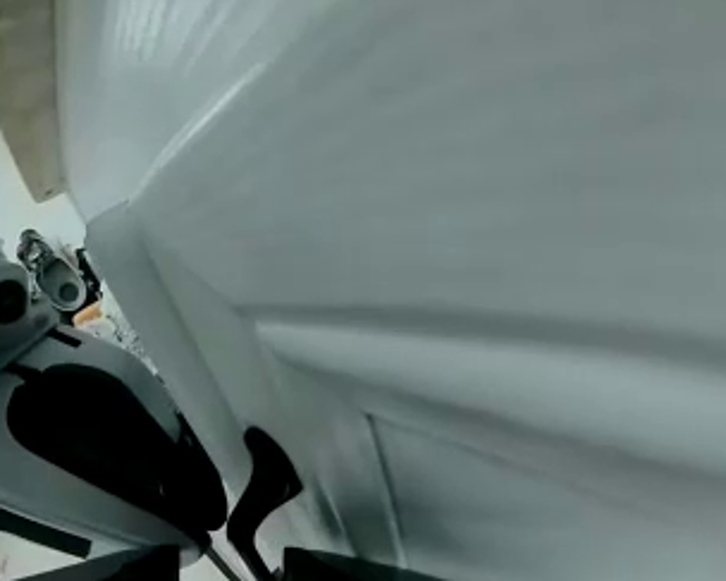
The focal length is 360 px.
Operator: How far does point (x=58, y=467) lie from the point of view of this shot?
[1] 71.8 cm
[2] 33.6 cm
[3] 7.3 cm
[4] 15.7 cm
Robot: [3] 7.3 cm
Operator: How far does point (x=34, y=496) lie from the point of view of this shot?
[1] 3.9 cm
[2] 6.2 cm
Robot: [2] 6.2 cm
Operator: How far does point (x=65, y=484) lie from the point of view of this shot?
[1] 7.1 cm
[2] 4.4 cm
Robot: [1] 7.1 cm
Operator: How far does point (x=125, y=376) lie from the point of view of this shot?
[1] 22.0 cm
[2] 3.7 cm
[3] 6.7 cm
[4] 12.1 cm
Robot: [4] 12.1 cm
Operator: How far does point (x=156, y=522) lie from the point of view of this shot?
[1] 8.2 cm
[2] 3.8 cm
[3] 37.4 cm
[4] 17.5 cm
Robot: [1] 8.2 cm
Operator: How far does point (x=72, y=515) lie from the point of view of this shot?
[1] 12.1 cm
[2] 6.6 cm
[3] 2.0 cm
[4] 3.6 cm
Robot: [2] 6.6 cm
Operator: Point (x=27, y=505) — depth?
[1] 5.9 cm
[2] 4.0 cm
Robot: [1] 5.9 cm
